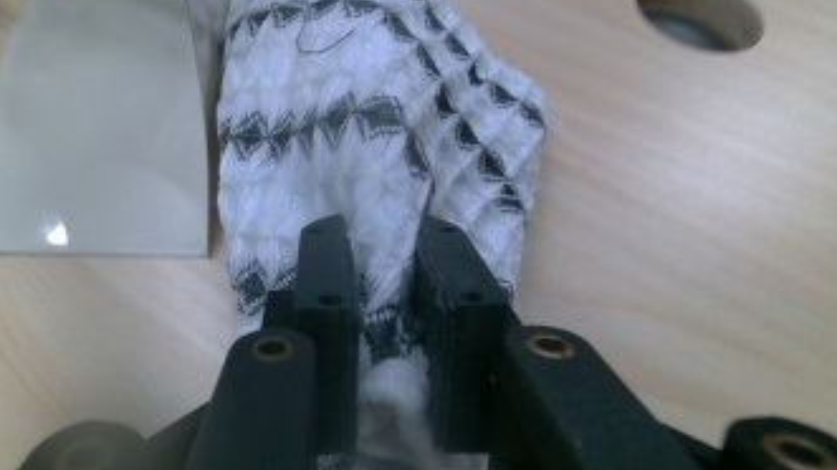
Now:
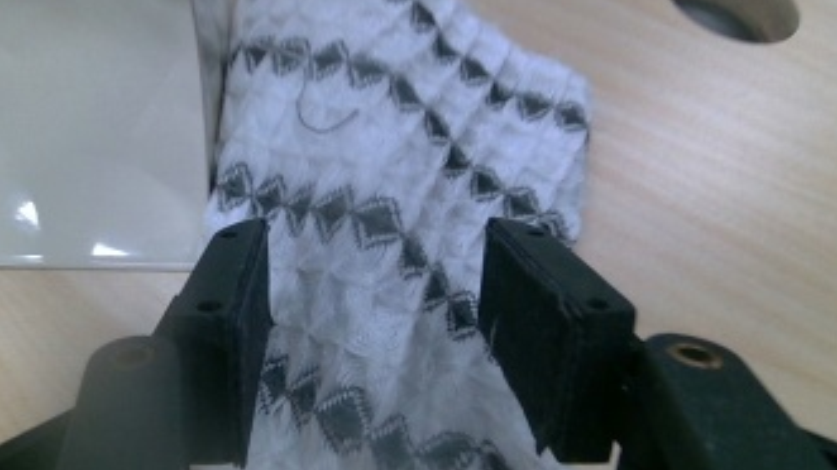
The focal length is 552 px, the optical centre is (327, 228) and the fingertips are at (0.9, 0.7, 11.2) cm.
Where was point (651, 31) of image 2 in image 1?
[620, 43]
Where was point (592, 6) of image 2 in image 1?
[566, 21]
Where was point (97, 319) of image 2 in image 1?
[113, 298]
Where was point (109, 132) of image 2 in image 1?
[123, 139]
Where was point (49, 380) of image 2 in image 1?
[72, 350]
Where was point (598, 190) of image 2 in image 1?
[561, 183]
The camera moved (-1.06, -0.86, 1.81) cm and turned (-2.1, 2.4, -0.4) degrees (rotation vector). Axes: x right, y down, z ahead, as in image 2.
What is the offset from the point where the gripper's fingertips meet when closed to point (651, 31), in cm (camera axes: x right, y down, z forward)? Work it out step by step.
In image 1: (620, 43)
Lens distortion: small
Without the rotation = (620, 43) rotated by (2.1, -2.4, 0.4) degrees = (596, 26)
Parallax in x = 596 − 651 = -55 px
Pixels from centre = 596 − 327 = 269 px
Depth = (focal length × move right − pixels from centre × move ahead) / parallax = (552 × (-1.06) − 269 × 1.81) / (-55) = (-585.12 − 486.89) / (-55) = -1072.01 / (-55) = 19.5 cm
Right of the camera ≈ 11.6 cm
Down from the camera ≈ -7.1 cm
From the fingertips = (right, down, depth) − fingertips = (11.6, -7.1, 19.5) − (0.9, 0.7, 11.2) = (10.7, -7.8, 8.3) cm
Between the fingers? no
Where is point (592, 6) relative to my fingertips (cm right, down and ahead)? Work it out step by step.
In image 1: (566, 21)
Lens distortion: small
Without the rotation = (566, 21) rotated by (2.1, -2.4, 0.4) degrees = (544, 3)
Parallax in x = 544 − 592 = -48 px
Pixels from centre = 544 − 327 = 217 px
Depth = (focal length × move right − pixels from centre × move ahead) / parallax = (552 × (-1.06) − 217 × 1.81) / (-48) = (-585.12 − 392.77) / (-48) = -977.89 / (-48) = 20.4 cm
Right of the camera = (x − centre x) × depth / focal length = (592 − 327) × 20.4 / 552 = 9.8 cm
Down from the camera = (y − centre y) × depth / focal length = (6 − 228) × 20.4 / 552 = -8.2 cm
From the fingertips = (right, down, depth) − fingertips = (9.8, -8.2, 20.4) − (0.9, 0.7, 11.2) = (8.9, -8.9, 9.2) cm
Between the fingers? no
